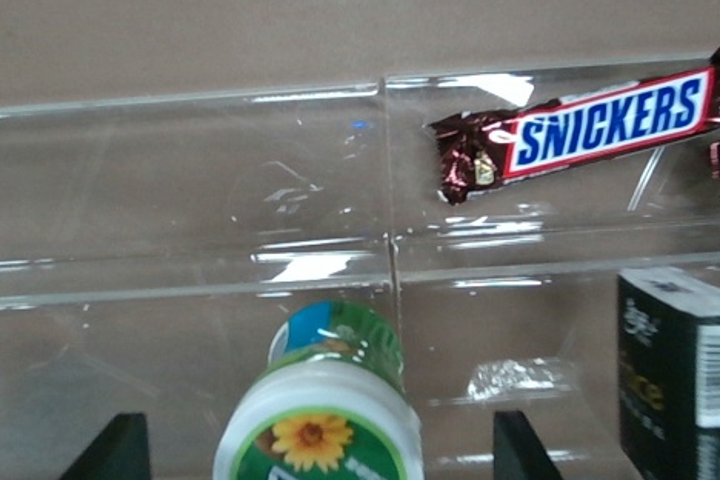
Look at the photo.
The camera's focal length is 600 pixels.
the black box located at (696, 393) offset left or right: right by 109 mm
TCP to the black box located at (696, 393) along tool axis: 21 mm
